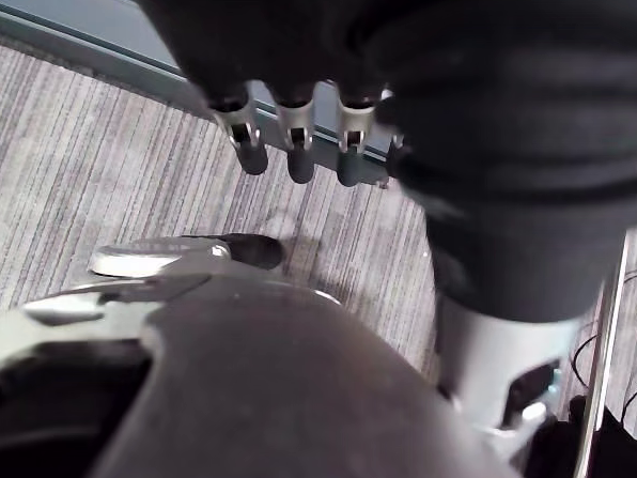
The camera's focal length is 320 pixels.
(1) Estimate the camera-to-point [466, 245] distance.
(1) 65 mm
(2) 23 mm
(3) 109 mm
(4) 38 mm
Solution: 1
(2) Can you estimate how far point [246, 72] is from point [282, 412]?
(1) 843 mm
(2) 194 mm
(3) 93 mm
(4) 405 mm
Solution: 3
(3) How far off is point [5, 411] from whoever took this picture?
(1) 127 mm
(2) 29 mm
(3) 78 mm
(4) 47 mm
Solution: 3
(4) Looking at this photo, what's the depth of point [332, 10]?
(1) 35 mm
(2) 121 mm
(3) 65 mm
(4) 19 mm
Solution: 3
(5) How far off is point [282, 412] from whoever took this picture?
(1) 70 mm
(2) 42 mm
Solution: 1
